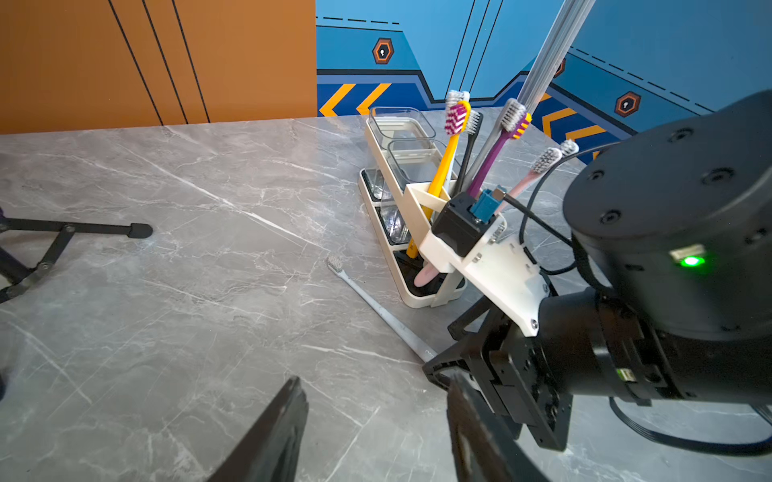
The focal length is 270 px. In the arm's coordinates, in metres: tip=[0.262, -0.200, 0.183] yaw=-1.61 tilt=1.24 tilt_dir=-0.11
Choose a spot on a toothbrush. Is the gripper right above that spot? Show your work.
Toothbrush: pixel (416, 344)
Spot straight below the gripper: (339, 457)
Offset right in the image ≈ 0.070 m
Offset up in the image ≈ 0.088 m
Image right, in the arm's axes = (cos(yaw), sin(yaw)) = (cos(-1.61), sin(-1.61)) = (-0.039, -0.999)
Image up, in the arm's axes = (-sin(yaw), cos(yaw)) = (0.999, -0.039)
Move = offset right · image right + offset up · image up = 0.070 · (-0.039, -0.999) + 0.088 · (0.999, -0.039) = (0.085, -0.073) m
Target = tip + move = (0.262, -0.200) + (0.085, -0.073) = (0.347, -0.273) m
Length of the move = √(0.085² + (-0.073)²) = 0.112 m
Lined up (within 0.02 m)? 0.112 ≥ 0.02, so no
